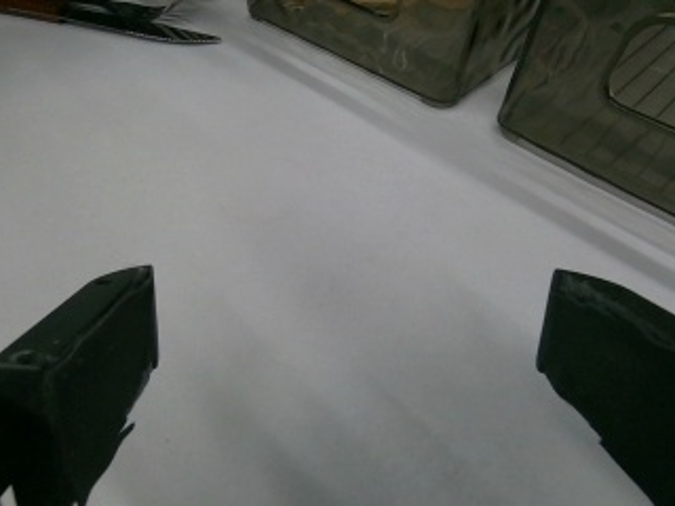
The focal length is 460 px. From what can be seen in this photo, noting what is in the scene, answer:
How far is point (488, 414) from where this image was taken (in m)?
0.132

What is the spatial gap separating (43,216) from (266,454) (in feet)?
0.429

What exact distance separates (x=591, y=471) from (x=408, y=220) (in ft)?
0.313

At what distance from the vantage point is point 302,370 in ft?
0.452

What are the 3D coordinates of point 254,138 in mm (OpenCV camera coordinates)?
(-38, -52, 206)

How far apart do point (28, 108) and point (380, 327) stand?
0.208 m

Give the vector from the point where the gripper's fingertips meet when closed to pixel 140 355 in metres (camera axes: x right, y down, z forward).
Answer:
(-0.035, 0.012, -0.034)

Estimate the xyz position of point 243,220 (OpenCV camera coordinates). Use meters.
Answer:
(-0.036, -0.013, 0.175)

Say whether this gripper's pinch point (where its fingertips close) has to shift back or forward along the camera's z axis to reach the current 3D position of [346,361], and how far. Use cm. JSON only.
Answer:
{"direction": "forward", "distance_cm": 2.8}

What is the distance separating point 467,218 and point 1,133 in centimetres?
21.6

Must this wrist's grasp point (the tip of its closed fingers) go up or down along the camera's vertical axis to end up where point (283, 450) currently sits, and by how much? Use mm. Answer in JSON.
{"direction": "down", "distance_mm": 47}

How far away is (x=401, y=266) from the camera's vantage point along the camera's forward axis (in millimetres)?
163

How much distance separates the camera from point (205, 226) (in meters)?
0.172

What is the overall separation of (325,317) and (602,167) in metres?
0.124

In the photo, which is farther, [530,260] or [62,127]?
[62,127]

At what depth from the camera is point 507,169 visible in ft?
0.641

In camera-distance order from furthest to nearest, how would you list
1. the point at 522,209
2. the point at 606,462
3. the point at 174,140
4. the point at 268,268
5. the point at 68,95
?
1. the point at 68,95
2. the point at 174,140
3. the point at 522,209
4. the point at 268,268
5. the point at 606,462

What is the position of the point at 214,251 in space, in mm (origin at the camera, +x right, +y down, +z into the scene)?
(-45, 0, 165)

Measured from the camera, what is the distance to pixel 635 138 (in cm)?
17.1

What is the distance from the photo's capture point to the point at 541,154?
0.200 meters

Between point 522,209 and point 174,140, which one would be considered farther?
point 174,140

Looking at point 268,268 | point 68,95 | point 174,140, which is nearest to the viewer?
point 268,268

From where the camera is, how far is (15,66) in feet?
0.799

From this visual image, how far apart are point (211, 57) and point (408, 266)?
0.169 m

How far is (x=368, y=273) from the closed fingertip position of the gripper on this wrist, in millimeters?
49

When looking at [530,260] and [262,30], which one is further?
[262,30]

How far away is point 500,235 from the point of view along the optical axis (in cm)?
17.3
